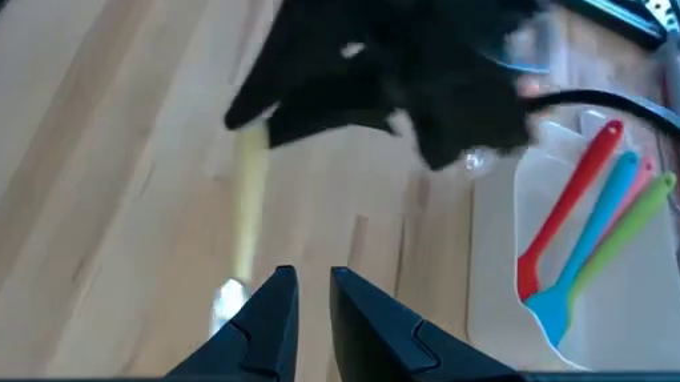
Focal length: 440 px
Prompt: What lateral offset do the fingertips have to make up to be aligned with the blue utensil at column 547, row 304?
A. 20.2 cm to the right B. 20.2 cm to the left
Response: A

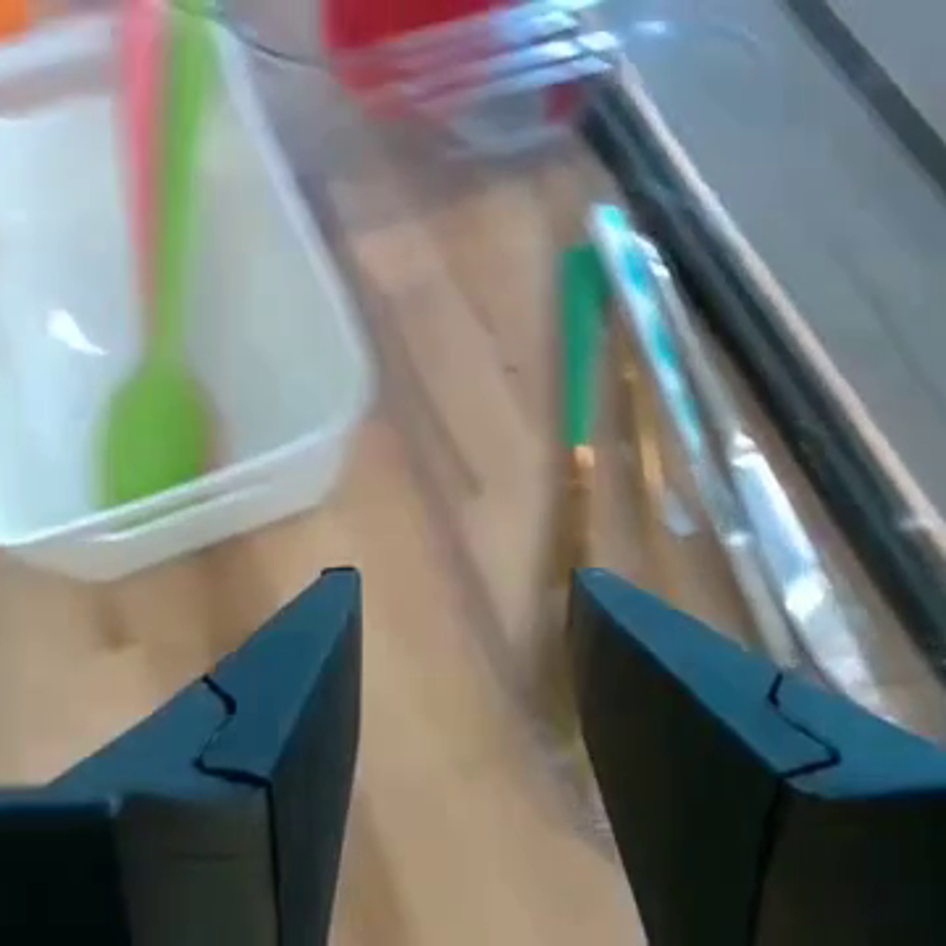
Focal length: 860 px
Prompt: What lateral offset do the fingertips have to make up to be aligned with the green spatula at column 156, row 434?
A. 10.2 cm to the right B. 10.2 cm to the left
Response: B

